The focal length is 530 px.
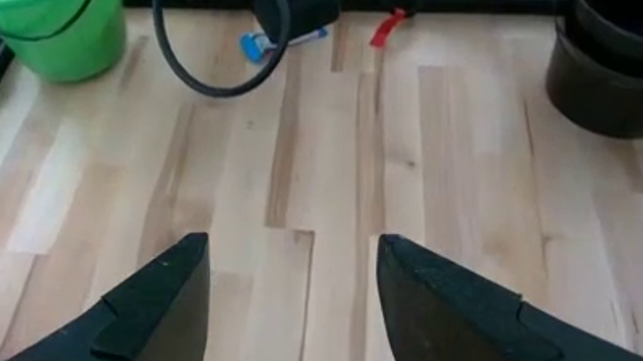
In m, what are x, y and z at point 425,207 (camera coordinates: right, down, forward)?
(0.084, 0.022, 0.453)

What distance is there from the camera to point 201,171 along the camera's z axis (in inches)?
18.50

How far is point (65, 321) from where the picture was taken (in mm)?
389

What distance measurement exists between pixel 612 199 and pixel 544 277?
0.098 m

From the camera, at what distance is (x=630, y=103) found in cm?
45.6

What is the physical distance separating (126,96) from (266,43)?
0.512 ft

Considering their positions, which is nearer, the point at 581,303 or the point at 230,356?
the point at 230,356

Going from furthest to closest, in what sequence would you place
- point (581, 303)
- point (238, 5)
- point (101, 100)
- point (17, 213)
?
point (238, 5) > point (101, 100) > point (17, 213) > point (581, 303)

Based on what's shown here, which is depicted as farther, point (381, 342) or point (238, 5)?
point (238, 5)

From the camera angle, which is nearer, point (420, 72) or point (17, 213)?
point (17, 213)

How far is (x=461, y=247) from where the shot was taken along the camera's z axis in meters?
0.433

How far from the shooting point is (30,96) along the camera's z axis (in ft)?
1.703

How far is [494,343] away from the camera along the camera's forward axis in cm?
6.9

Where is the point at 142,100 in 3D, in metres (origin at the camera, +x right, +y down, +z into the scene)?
(-0.183, -0.082, 0.517)

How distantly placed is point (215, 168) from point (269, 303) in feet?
0.449

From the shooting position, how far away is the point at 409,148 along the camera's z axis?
48.7 centimetres

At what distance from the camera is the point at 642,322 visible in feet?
1.325

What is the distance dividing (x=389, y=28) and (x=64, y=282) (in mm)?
405

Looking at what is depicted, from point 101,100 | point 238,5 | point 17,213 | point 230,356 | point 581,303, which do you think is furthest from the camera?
point 238,5

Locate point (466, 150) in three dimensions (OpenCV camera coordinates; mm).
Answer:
(125, -27, 487)

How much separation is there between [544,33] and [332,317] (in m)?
0.377

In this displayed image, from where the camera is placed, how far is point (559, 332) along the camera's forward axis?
0.072 meters

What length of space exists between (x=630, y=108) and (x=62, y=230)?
19.04 inches
